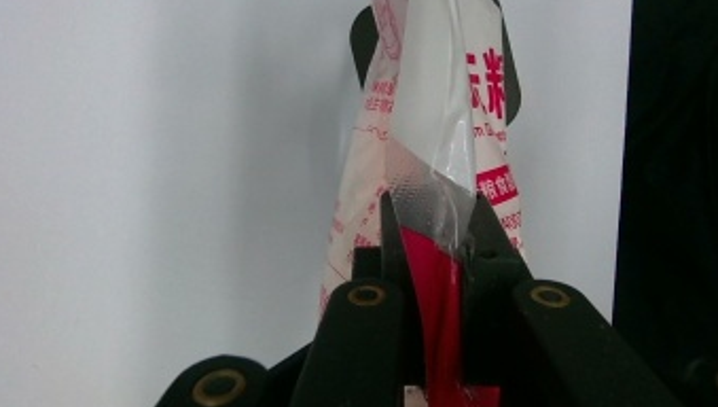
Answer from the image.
From where the picture was taken, the bag near (422, 138) is about 9 cm away.
Measured from the camera, point (66, 361) is 35 cm away.
Relative to the camera, point (657, 54) sits at a depth of 35 cm.
Point (655, 136) sits 36 cm from the camera.
